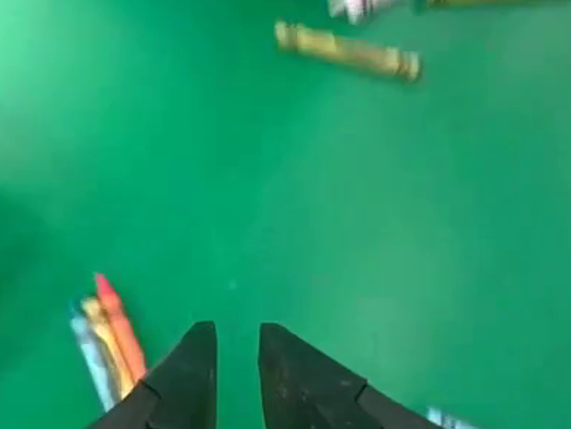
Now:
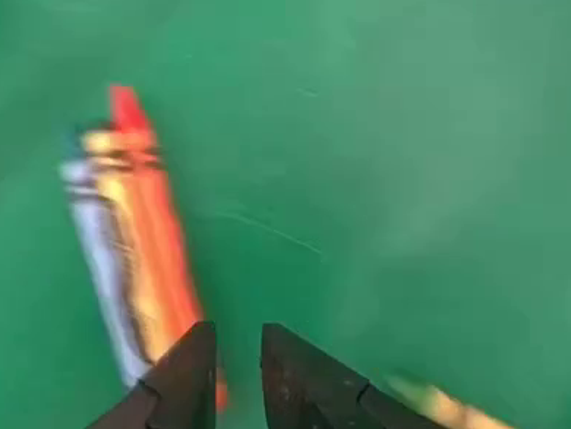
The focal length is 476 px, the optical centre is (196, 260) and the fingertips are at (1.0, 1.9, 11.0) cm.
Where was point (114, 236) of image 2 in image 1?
[104, 359]
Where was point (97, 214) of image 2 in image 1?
[93, 347]
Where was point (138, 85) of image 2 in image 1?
[109, 273]
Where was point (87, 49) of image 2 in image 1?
[79, 257]
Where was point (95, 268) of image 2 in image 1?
[94, 377]
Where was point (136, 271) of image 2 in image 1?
[119, 379]
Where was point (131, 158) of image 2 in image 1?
[109, 314]
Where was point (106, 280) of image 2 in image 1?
[101, 386]
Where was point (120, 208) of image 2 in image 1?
[106, 343]
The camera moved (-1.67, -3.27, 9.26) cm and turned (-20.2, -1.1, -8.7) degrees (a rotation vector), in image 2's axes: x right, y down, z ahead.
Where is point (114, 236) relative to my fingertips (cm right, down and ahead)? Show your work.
Match in image 1: (104, 359)
Lens distortion: small
Without the rotation = (104, 359) rotated by (20.2, 1.1, 8.7) degrees = (113, 176)
Shift in y = 176 - 236 = -60 px
Pixels from centre = 176 - 260 = -84 px
Depth = (focal length * move down - pixels from centre * move ahead) / shift = (476 * (-3.27) - (-84) * 9.26) / (-60) = (-1556.52 - (-777.84)) / (-60) = -778.68 / (-60) = 13.0 cm
Right of the camera = (x - centre x) * depth / focal length = (114 - 196) * 13.0 / 476 = -2.2 cm
Down from the camera = (y - centre y) * depth / focal length = (236 - 260) * 13.0 / 476 = -0.7 cm
Offset = (right, down, depth) - fingertips = (-2.2, -0.7, 13.0) - (1.0, 1.9, 11.0) = (-3.2, -2.6, 2.0) cm
Would closing now pinch that exact spot? no
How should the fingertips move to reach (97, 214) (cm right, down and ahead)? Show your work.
Match in image 1: (93, 347)
Lens distortion: small
Without the rotation = (93, 347) rotated by (20.2, 1.1, 8.7) degrees = (103, 162)
Shift in y = 162 - 214 = -52 px
Pixels from centre = 162 - 260 = -98 px
Depth = (focal length * move down - pixels from centre * move ahead) / shift = (476 * (-3.27) - (-98) * 9.26) / (-52) = (-1556.52 - (-907.48)) / (-52) = -649.04 / (-52) = 12.5 cm
Right of the camera = (x - centre x) * depth / focal length = (97 - 196) * 12.5 / 476 = -2.6 cm
Down from the camera = (y - centre y) * depth / focal length = (214 - 260) * 12.5 / 476 = -1.2 cm
Offset = (right, down, depth) - fingertips = (-2.6, -1.2, 12.5) - (1.0, 1.9, 11.0) = (-3.6, -3.1, 1.5) cm
Would closing now pinch that exact spot? no
